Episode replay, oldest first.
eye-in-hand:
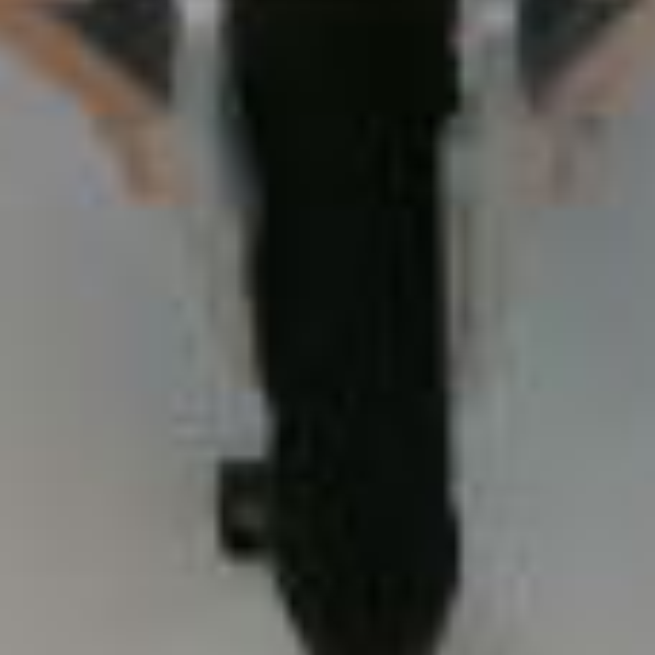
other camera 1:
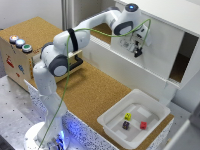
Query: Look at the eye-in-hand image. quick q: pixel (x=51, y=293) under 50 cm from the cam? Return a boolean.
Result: true
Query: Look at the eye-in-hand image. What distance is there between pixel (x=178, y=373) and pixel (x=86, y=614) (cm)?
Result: ~7.0 cm
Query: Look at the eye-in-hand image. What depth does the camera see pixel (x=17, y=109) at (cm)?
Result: ~31.0 cm
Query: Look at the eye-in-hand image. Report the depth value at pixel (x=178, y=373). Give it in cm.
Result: ~32.1 cm
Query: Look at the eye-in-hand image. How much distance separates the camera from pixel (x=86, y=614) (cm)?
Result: ~32.7 cm
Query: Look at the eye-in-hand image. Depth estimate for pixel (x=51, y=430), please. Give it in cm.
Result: ~32.1 cm
